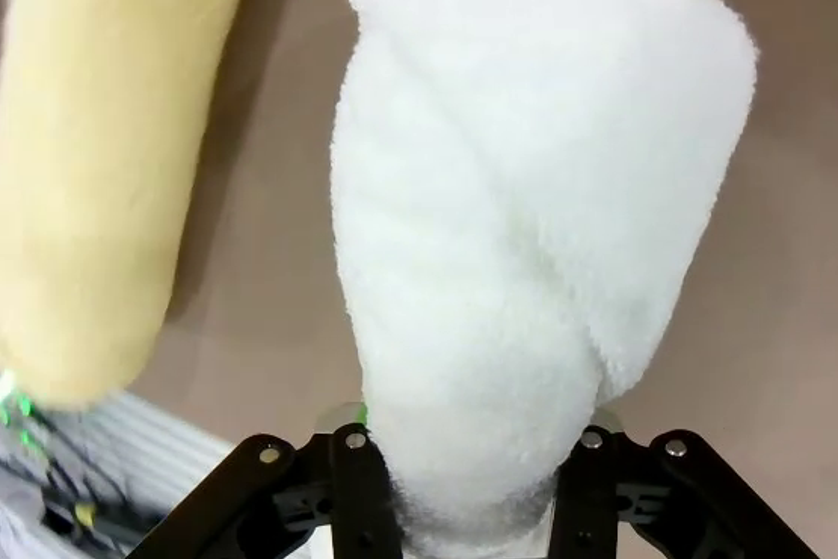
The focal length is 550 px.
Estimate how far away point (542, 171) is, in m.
0.082
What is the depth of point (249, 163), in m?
0.189
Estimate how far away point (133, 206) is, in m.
0.146
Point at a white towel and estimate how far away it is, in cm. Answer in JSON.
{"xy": [529, 198], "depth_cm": 8.4}
